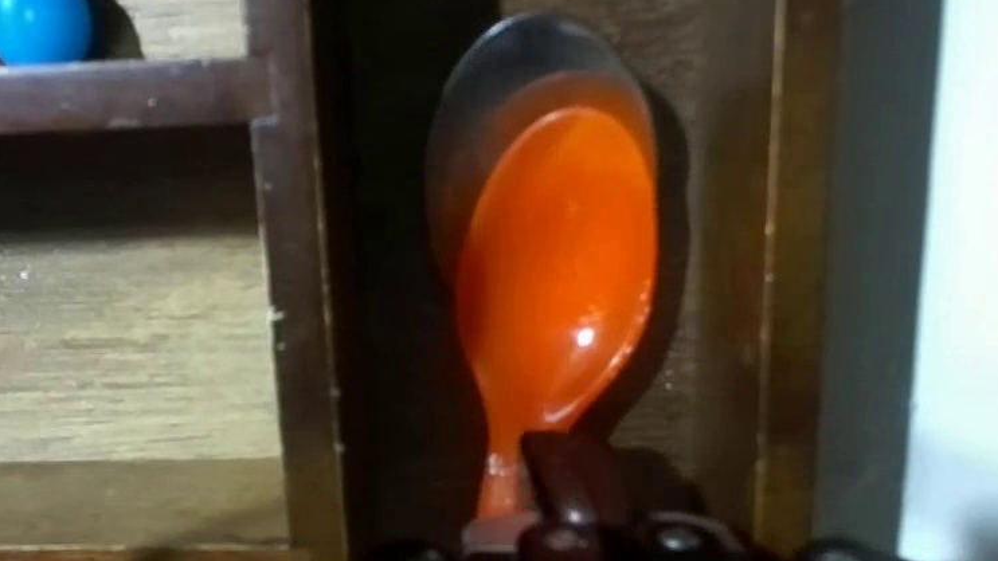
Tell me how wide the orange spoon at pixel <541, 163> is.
1.4 in.
